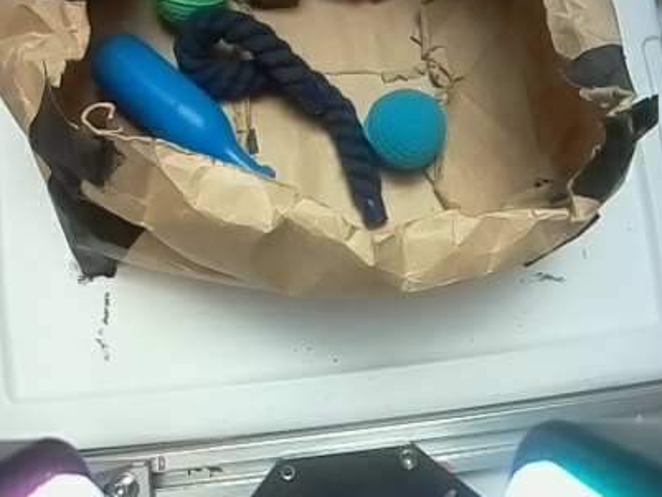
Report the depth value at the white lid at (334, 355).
30.0 centimeters

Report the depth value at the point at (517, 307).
31.0 centimeters

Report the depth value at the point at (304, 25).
31.6 centimeters

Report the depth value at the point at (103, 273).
29.7 centimeters

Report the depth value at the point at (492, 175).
30.1 centimeters

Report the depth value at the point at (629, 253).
31.9 centimeters

